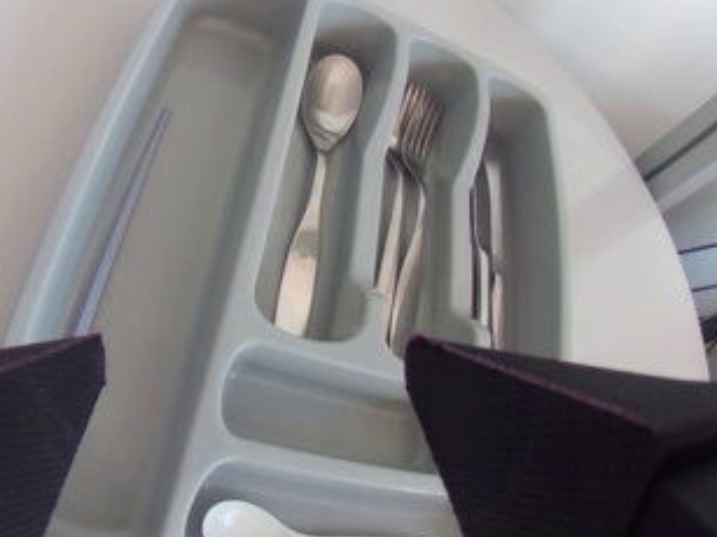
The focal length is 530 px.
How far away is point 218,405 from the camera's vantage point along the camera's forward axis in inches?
8.12

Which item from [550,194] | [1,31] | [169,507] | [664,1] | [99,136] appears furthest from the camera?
[664,1]

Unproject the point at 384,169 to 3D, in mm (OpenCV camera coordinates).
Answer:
(17, -64, 341)

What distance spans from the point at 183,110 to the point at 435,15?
0.956ft

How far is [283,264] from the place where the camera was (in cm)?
29.2

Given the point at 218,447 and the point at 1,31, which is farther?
the point at 1,31

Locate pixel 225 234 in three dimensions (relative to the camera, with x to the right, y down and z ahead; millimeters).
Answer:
(-70, -18, 276)

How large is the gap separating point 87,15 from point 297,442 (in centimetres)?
30.2

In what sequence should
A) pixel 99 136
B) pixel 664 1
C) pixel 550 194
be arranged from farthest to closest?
pixel 664 1 → pixel 550 194 → pixel 99 136

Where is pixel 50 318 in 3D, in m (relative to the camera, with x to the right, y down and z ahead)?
(-0.129, 0.024, 0.198)

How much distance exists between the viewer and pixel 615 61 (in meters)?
0.675

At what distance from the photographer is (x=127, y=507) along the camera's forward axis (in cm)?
20.5

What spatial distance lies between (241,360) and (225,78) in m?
0.194

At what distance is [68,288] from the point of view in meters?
0.221

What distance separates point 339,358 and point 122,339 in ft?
0.342

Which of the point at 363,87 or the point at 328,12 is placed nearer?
the point at 328,12

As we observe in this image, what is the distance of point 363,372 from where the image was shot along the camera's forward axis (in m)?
0.239

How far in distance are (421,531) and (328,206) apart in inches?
7.70

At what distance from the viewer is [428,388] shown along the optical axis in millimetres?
105

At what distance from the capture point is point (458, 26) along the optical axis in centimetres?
48.0

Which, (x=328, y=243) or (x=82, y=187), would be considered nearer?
(x=82, y=187)

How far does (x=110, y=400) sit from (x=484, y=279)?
23.5 centimetres

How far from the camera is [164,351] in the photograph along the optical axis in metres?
0.243
